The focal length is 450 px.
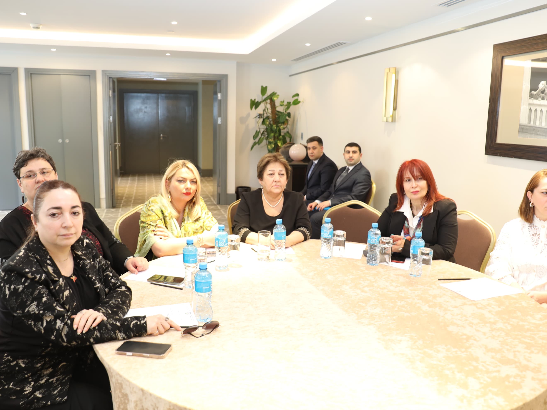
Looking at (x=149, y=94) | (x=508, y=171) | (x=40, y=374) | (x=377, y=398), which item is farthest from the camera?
(x=149, y=94)

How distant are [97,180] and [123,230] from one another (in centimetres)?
590

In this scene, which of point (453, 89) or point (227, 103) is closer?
point (453, 89)

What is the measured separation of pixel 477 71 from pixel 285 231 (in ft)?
8.43

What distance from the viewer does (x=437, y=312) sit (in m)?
1.95

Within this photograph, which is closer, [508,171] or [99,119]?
[508,171]

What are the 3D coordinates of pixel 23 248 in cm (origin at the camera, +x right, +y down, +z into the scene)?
(-93, 16, 169)

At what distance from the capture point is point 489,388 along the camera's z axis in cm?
139

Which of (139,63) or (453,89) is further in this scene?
(139,63)

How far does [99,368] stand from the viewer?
6.14ft

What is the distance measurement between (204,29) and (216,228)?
4.46 meters

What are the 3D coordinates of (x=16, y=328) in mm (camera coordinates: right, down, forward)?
(-942, 454, 1654)

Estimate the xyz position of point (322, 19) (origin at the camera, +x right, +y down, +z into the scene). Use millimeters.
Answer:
(532, -2036, 4914)

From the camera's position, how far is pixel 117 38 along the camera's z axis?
7.43 m

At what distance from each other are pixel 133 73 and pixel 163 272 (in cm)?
680

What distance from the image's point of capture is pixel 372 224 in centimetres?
319

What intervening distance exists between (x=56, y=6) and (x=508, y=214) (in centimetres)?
547

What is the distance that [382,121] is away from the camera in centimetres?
572

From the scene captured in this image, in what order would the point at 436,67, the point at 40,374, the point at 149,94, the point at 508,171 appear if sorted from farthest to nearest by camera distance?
the point at 149,94, the point at 436,67, the point at 508,171, the point at 40,374

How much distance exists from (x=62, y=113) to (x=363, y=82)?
5555mm

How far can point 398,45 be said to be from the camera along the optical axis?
5.29 meters

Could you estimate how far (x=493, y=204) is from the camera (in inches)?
156

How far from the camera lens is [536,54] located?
3.45m
